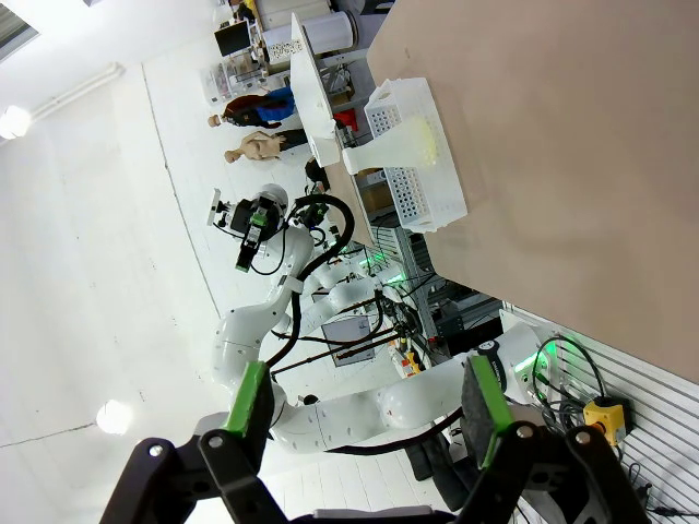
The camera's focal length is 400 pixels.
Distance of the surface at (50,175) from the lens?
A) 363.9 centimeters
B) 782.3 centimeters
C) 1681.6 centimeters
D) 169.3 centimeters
A) 363.9 centimeters
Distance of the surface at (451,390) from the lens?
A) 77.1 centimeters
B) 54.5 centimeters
A) 77.1 centimeters
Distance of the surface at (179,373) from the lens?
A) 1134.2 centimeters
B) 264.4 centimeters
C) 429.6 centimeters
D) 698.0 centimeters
C) 429.6 centimeters
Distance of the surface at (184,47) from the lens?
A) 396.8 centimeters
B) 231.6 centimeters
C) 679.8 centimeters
A) 396.8 centimeters
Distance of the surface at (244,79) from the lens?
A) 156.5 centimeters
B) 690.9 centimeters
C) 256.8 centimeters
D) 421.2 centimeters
D) 421.2 centimeters
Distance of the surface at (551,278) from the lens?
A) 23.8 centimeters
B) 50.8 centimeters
B) 50.8 centimeters
